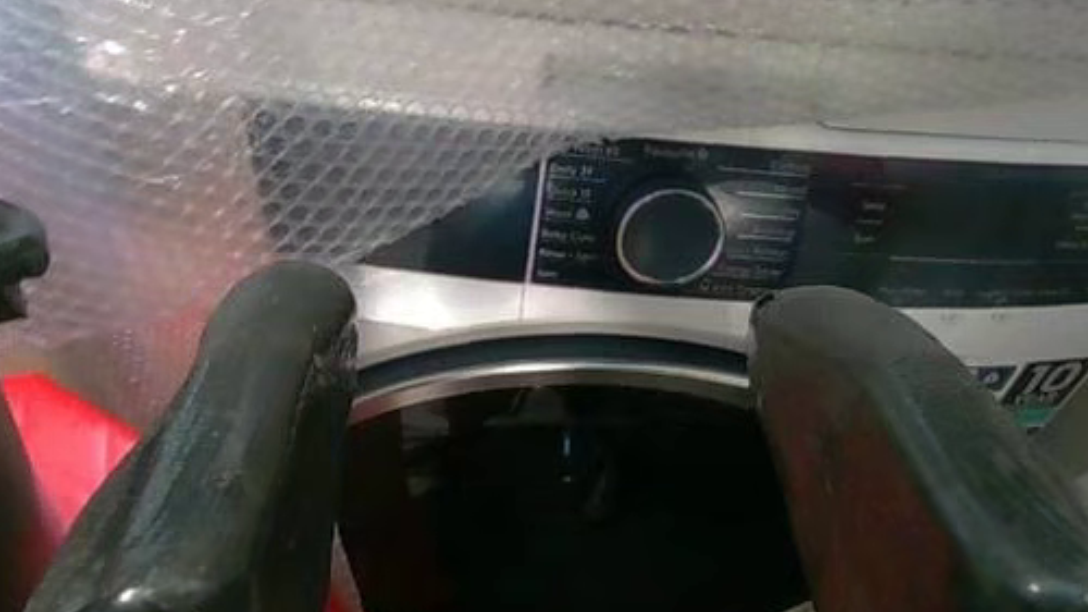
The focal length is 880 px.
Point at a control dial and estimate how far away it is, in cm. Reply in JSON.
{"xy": [671, 236], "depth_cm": 39.8}
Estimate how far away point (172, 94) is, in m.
0.299
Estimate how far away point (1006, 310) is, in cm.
44.9
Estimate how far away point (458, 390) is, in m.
0.464
